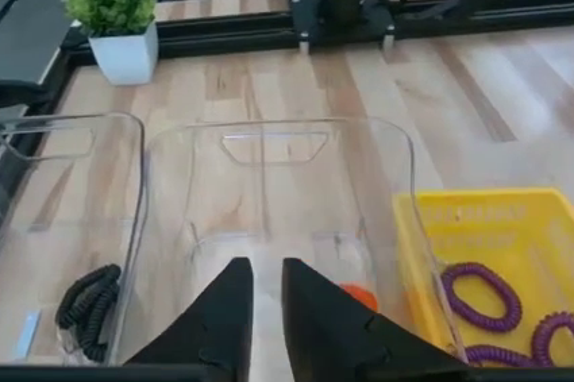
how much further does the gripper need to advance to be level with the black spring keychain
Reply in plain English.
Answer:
Roughly 17.8 cm ahead of the tips.
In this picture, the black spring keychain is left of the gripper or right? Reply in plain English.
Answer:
My answer: left.
